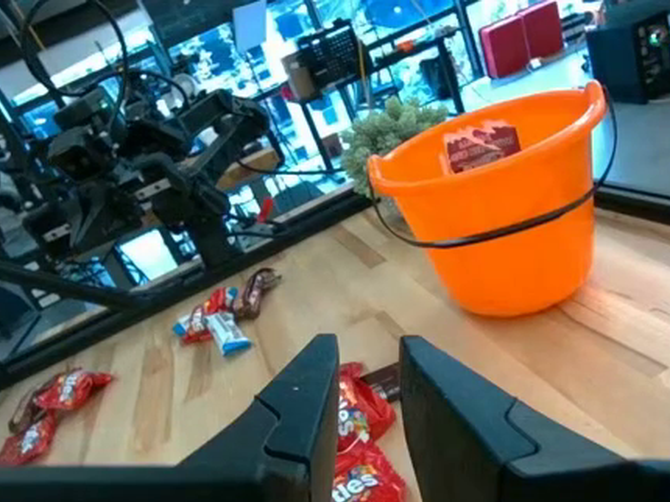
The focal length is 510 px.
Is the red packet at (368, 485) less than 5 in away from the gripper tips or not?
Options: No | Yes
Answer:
No
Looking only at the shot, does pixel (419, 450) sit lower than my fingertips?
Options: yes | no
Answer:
yes
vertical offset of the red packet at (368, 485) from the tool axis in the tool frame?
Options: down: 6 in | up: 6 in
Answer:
down: 6 in
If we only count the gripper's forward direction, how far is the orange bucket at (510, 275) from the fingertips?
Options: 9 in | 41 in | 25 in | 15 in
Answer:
9 in
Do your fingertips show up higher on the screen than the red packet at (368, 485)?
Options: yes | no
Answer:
yes
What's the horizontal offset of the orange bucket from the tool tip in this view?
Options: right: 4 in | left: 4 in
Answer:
right: 4 in
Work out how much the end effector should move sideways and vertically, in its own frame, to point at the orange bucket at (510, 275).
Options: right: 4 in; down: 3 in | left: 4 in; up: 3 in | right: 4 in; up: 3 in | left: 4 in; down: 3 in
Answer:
right: 4 in; down: 3 in
